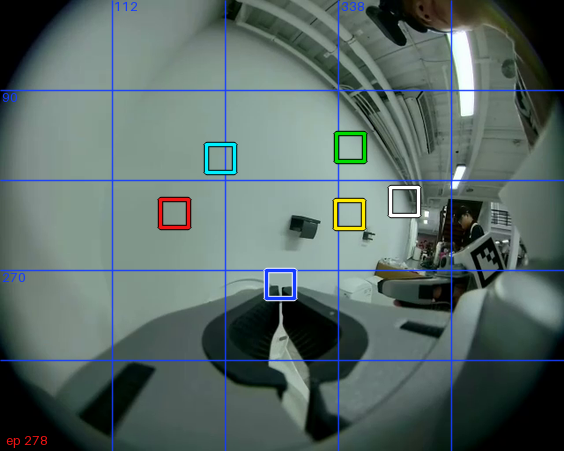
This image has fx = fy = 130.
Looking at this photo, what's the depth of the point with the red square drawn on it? 0.51 m
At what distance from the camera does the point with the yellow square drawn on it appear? 1.27 m
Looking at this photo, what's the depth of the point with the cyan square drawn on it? 0.60 m
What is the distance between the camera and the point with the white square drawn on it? 3.00 m
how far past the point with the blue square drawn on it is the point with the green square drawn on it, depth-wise 0.30 m
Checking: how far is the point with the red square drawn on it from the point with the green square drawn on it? 1.57 m
